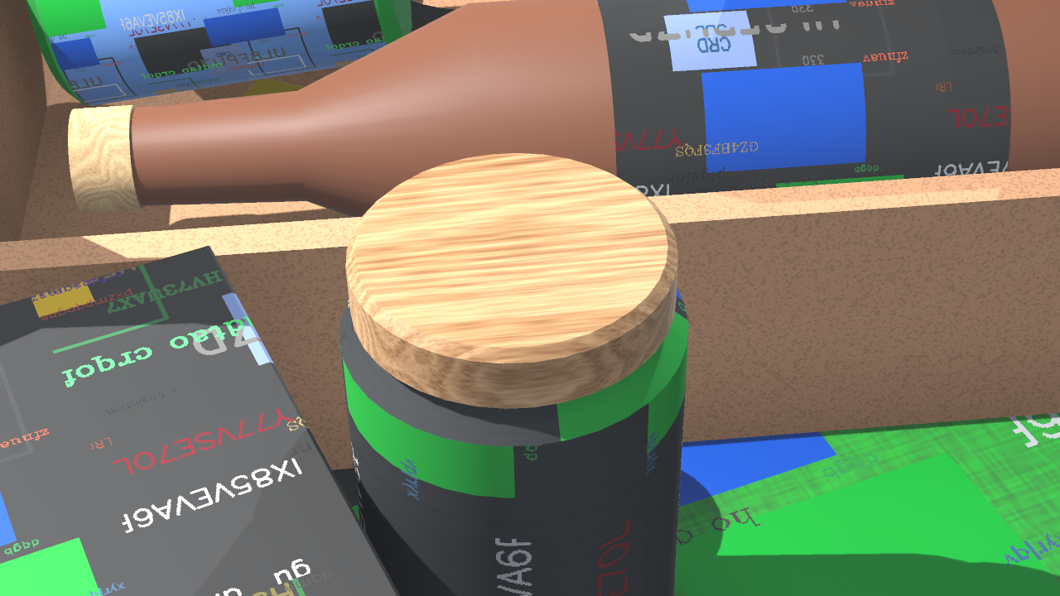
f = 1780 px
The distance between the lens and the jar seen at x=517, y=381 is 31.8 cm.
The distance between the lens and the bottle seen at x=616, y=103 is 48.3 cm.
The distance between the lens and the point at x=518, y=435 is 32.5 cm.
The distance between the lens and the point at x=846, y=164 is 49.2 cm.
The distance between the lens and the point at x=345, y=457 is 47.0 cm.
The distance between the lens and the point at x=338, y=315 is 43.8 cm.
